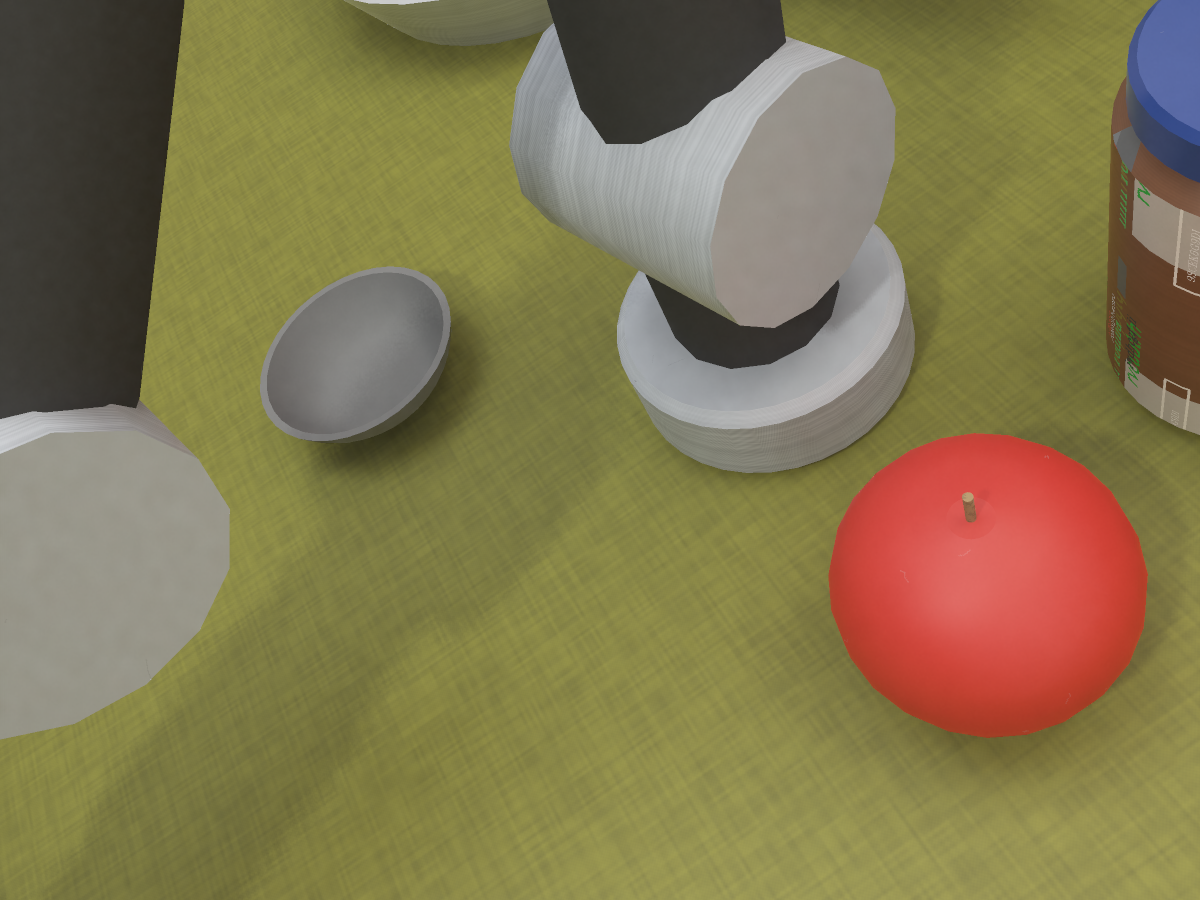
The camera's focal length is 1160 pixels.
**Question:** Now determine: the spot at <194, 480> or the bowl near <357, 356>, which is farther from the camera?
1: the bowl near <357, 356>
2: the spot at <194, 480>
**Answer:** 1: the bowl near <357, 356>

**Question:** Estimate the real-world distance between the spot at <168, 645> and the bowl near <357, 356>.
1: 227 millimetres
2: 144 millimetres
**Answer:** 1: 227 millimetres

**Question:** Distance from the spot at <194, 480> to the spot at <311, 727>?
1: 171 millimetres
2: 318 millimetres
**Answer:** 1: 171 millimetres

**Question:** What's the distance to the spot at <311, 727> from the camera position?
1: 139 millimetres
2: 389 millimetres
3: 233 millimetres
**Answer:** 2: 389 millimetres

**Question:** distance from camera to the spot at <888, 201>?
1: 424 millimetres
2: 721 millimetres
**Answer:** 1: 424 millimetres

**Question:** For the log: distance between the spot at <1084, 651> and the spot at <888, 201>?
1: 210 millimetres
2: 993 millimetres
3: 97 millimetres
4: 457 millimetres
**Answer:** 1: 210 millimetres

**Question:** How far is the spot at <373, 0> from the spot at <871, 125>?
1: 153 millimetres
2: 310 millimetres
**Answer:** 2: 310 millimetres

**Question:** the depth at the spot at <373, 0>?
1: 259 millimetres
2: 1084 millimetres
3: 530 millimetres
**Answer:** 3: 530 millimetres

